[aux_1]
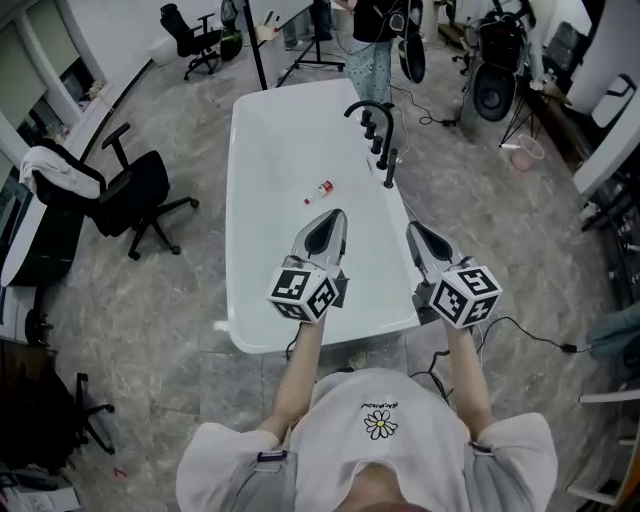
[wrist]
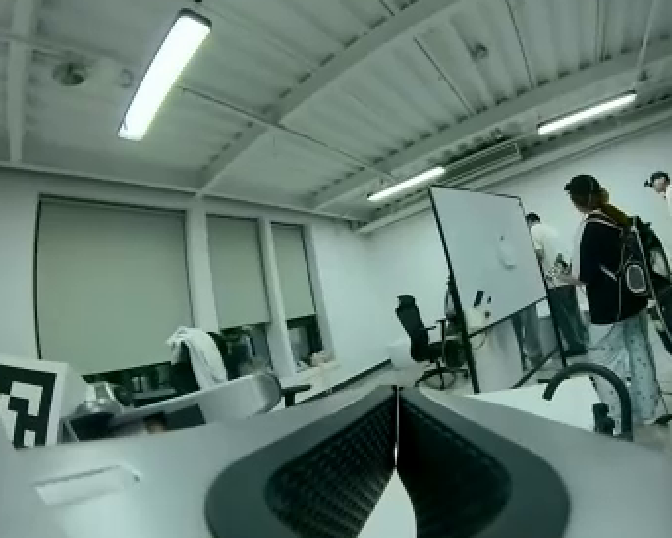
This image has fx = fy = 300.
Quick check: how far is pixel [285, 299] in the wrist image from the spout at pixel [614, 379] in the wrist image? Straight line: 4.01 meters.
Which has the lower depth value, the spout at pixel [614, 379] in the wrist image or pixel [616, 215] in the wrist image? Going with the spout at pixel [614, 379] in the wrist image.
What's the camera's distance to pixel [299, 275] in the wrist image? 4.48 meters, roughly.
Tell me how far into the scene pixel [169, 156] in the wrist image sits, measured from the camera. The camera is 2.78 meters from pixel [169, 156] in the wrist image.
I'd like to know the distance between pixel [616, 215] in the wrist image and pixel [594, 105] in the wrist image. I'd say 1.97 meters.
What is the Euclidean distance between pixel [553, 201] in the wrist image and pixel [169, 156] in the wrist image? Somewhere around 4.63 meters.
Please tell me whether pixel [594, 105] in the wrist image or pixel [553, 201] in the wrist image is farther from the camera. It would be pixel [553, 201] in the wrist image.
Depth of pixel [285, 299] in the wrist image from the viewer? 4.24 meters.
